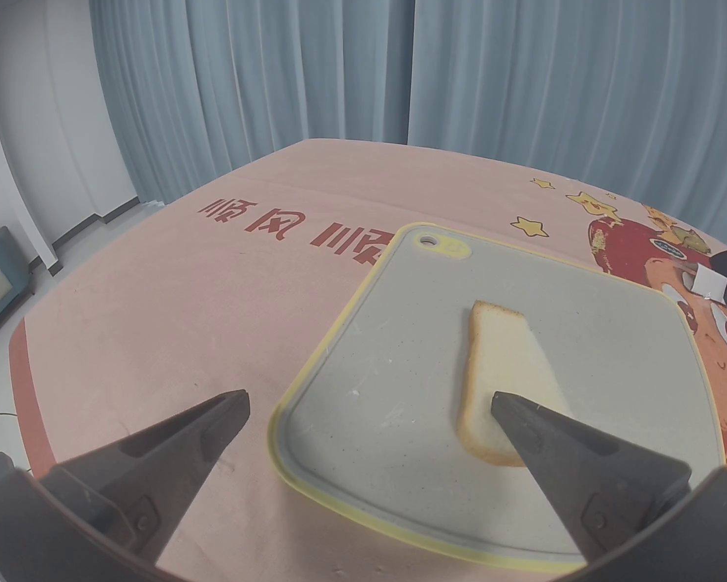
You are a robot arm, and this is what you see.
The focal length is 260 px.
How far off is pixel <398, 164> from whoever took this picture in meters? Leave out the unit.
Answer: 0.337
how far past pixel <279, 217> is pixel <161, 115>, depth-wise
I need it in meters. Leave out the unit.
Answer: 1.009
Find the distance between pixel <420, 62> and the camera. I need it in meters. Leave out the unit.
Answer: 0.614
